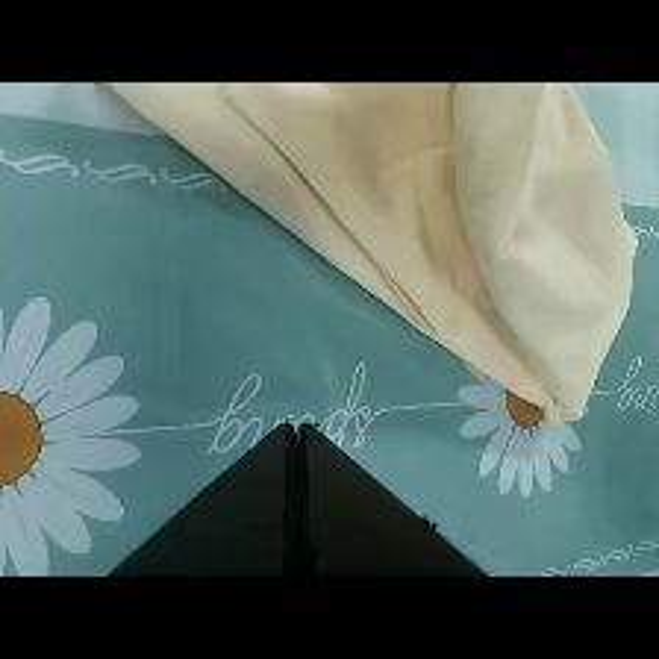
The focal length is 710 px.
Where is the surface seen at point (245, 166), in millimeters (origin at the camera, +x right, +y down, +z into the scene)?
(-30, -85, 345)

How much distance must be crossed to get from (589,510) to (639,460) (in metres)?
0.07

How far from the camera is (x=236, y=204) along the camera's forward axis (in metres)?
0.34

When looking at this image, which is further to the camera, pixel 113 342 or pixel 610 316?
pixel 610 316

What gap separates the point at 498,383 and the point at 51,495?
26.7 cm

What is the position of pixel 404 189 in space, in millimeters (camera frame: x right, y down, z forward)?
(54, -85, 396)

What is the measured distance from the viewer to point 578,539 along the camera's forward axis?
466 millimetres

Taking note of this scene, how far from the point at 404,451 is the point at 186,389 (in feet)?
0.44

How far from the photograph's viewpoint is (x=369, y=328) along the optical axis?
15.02 inches

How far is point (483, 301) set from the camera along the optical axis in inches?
16.46

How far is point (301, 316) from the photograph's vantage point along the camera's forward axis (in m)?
0.36

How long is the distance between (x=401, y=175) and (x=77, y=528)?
9.77 inches

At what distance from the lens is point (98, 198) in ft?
1.00

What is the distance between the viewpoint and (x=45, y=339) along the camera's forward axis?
0.29 metres

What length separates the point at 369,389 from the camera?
0.38 metres

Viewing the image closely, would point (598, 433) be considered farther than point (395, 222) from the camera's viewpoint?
Yes

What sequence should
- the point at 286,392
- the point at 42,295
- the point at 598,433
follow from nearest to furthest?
the point at 42,295 < the point at 286,392 < the point at 598,433

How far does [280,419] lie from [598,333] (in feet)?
0.72

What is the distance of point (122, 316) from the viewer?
308 millimetres

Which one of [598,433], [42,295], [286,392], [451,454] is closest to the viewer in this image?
[42,295]

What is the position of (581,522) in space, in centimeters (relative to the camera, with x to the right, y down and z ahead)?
(18.1, 12.0, 46.8)

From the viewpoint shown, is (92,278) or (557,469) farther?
(557,469)

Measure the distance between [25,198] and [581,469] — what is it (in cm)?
37.8
